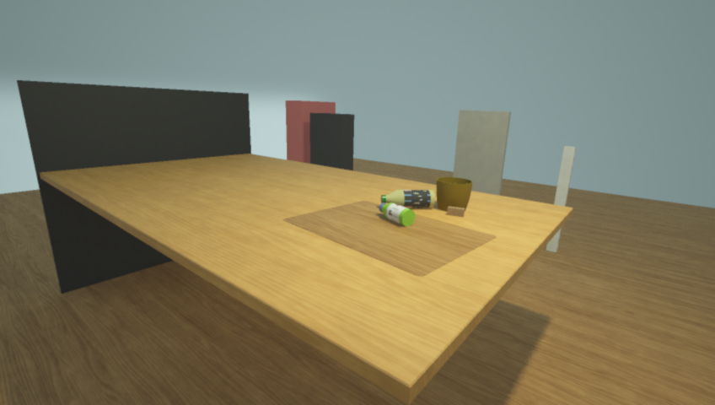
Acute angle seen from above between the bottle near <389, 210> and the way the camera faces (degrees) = 33
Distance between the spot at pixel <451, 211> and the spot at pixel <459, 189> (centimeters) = 8
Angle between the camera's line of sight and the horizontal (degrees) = 15
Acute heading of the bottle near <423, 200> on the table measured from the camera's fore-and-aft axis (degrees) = 83
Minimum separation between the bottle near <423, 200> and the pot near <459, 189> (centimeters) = 1
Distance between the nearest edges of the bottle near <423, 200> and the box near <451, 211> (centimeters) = 5
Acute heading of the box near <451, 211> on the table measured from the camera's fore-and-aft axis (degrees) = 65
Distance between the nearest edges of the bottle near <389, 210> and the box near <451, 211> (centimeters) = 16
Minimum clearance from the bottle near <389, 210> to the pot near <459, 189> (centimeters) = 18
